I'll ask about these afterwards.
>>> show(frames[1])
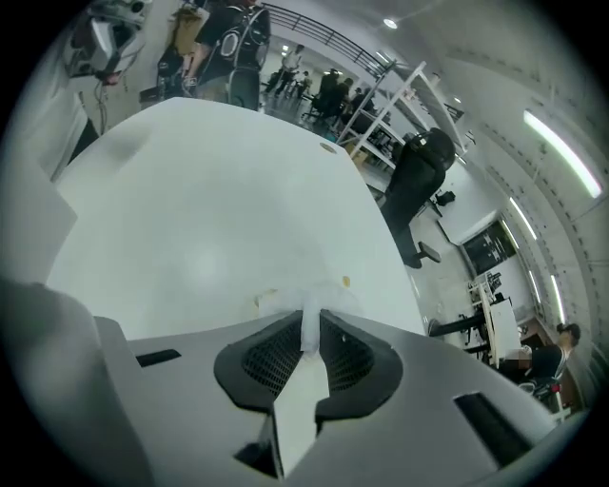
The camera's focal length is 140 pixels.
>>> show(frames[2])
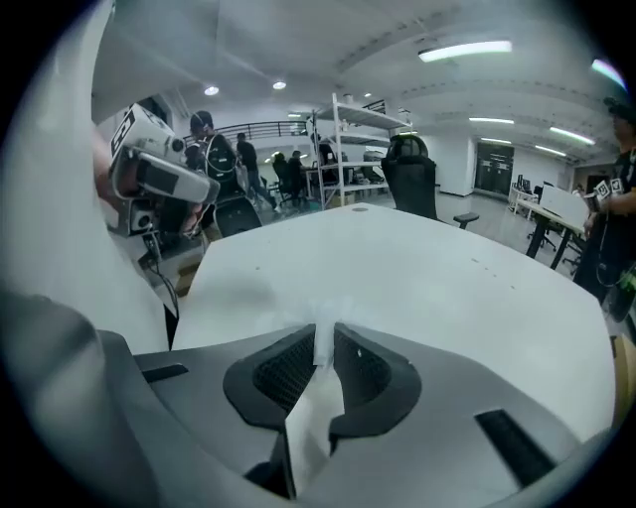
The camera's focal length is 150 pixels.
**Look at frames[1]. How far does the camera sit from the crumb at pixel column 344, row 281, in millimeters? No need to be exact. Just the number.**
155

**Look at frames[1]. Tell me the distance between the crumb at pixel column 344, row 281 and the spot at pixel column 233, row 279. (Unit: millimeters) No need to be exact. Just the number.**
112

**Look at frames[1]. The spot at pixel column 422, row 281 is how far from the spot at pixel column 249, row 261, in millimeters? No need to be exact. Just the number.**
2493

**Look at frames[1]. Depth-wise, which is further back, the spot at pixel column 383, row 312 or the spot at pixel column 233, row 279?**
spot at pixel column 383, row 312

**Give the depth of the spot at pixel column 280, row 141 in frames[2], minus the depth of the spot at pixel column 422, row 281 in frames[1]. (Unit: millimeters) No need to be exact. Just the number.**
3021

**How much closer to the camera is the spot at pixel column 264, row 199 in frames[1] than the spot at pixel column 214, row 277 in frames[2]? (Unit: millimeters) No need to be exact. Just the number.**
79

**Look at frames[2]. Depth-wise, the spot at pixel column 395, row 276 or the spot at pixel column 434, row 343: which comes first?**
spot at pixel column 434, row 343

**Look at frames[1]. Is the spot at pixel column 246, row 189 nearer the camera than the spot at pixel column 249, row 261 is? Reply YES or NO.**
NO

